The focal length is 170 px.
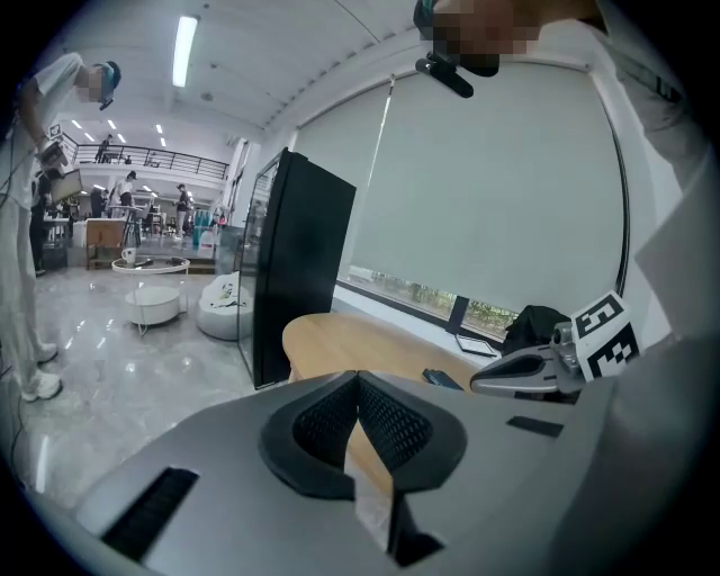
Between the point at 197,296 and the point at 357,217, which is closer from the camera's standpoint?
the point at 357,217

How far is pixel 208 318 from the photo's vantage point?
920 mm

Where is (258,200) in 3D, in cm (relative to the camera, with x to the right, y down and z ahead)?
(-43.0, -39.3, 64.2)

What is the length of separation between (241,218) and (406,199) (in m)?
3.35

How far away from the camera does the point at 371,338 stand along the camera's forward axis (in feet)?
1.90

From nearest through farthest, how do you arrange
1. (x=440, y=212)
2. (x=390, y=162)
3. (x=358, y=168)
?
(x=440, y=212) < (x=390, y=162) < (x=358, y=168)

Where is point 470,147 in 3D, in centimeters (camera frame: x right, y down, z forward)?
(69.6, -85.9, 73.3)

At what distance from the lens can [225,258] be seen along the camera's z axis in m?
1.98

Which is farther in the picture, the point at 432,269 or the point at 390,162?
the point at 390,162

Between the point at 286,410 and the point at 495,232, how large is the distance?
1.09 m

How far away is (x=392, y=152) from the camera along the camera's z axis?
3.467 feet

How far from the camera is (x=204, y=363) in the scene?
0.72 m

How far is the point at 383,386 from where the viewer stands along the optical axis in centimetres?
8.3

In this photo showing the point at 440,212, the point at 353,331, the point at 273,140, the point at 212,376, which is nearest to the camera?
the point at 353,331

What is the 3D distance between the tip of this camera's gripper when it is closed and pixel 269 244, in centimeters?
61.0

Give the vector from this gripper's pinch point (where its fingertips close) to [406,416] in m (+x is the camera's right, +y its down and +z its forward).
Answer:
(0.014, 0.001, -0.049)

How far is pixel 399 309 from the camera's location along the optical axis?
1.21m

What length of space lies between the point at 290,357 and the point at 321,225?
1.789ft

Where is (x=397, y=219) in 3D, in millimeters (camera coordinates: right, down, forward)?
(281, -469, 1076)

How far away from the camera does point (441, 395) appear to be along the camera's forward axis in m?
0.07

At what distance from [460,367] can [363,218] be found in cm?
113.9

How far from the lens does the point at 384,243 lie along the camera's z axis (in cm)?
114.8

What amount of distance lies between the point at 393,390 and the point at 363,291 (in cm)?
134.1

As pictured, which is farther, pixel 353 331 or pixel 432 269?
pixel 432 269

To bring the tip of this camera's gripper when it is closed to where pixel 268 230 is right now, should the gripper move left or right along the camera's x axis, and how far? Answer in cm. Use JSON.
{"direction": "left", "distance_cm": 32.5}

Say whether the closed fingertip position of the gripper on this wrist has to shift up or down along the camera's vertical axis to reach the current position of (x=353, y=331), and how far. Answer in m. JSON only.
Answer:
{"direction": "down", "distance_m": 0.097}

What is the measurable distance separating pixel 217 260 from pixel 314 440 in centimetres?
286.7
